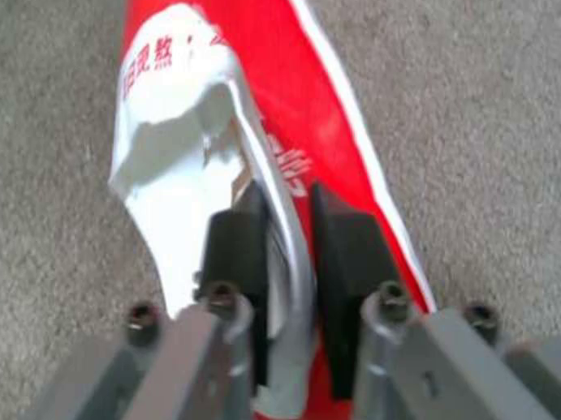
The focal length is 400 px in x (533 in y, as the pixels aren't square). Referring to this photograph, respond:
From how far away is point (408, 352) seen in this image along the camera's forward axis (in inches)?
3.18

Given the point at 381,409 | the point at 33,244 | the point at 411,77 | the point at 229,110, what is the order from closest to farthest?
the point at 381,409 < the point at 229,110 < the point at 33,244 < the point at 411,77

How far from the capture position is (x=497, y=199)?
0.18m

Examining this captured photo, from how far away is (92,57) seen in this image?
0.17 m

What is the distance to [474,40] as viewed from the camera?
0.656 feet

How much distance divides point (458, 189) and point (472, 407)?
0.420 feet

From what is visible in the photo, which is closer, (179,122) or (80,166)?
(179,122)

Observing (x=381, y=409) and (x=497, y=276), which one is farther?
(x=497, y=276)

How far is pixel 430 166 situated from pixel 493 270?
42 millimetres

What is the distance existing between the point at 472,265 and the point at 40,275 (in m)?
0.18

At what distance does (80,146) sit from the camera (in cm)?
16.5

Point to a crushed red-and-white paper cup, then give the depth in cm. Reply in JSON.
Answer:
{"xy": [242, 160], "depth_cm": 12.7}

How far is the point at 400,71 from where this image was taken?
191 mm

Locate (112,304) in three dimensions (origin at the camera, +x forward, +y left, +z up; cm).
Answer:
(15.3, 6.7, -2.8)

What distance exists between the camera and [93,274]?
0.508ft

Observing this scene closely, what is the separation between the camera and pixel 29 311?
149mm

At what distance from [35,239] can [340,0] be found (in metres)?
0.16

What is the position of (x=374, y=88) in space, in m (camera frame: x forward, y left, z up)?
(0.188, -0.044, 0.042)
